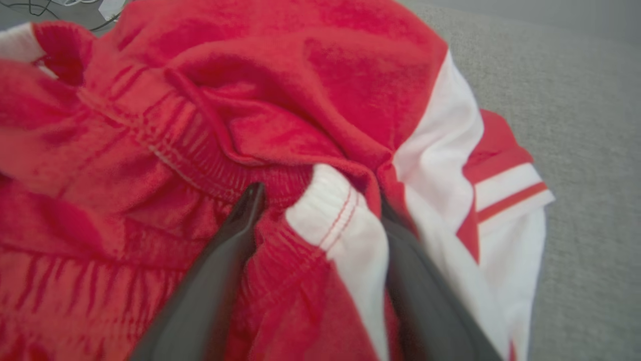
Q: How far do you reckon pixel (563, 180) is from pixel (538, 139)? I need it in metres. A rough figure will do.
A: The distance of pixel (563, 180) from pixel (538, 139) is about 0.02 m.
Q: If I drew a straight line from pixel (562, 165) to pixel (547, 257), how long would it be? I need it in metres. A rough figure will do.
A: Measured point to point, pixel (562, 165) and pixel (547, 257) are 0.05 m apart.
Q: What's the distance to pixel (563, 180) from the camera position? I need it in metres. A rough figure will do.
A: The camera is separated from pixel (563, 180) by 0.11 m.
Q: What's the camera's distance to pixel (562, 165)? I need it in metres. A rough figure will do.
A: Seen from the camera, pixel (562, 165) lies at a depth of 0.11 m.
